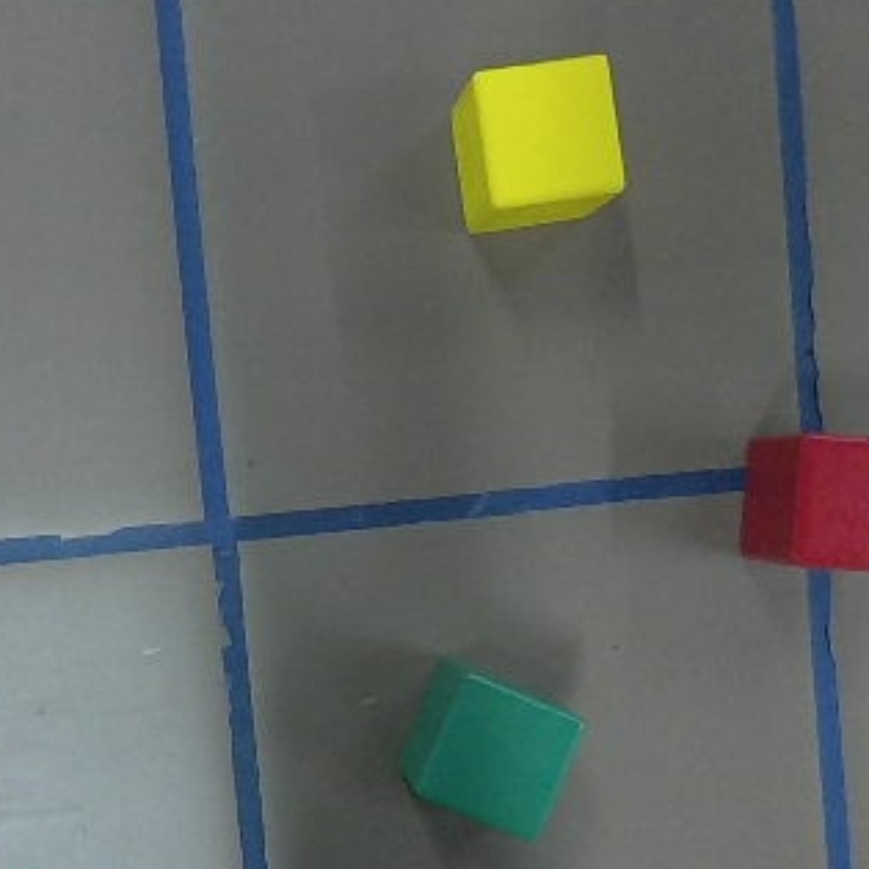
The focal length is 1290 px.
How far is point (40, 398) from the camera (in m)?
0.497
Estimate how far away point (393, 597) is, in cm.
51.1
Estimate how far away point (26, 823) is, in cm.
50.8
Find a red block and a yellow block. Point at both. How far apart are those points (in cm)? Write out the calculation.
Red block: pixel (837, 500), depth ~ 46.9 cm
Yellow block: pixel (536, 128), depth ~ 45.1 cm
Offset across the image ~ 17.2 cm
Depth offset = 46.9 - 45.1 = 1.8 cm
Straight-line distance = sqrt(offset across the image**2 + depth offset**2) = sqrt(17.2**2 + 1.8**2) = 17.3 cm
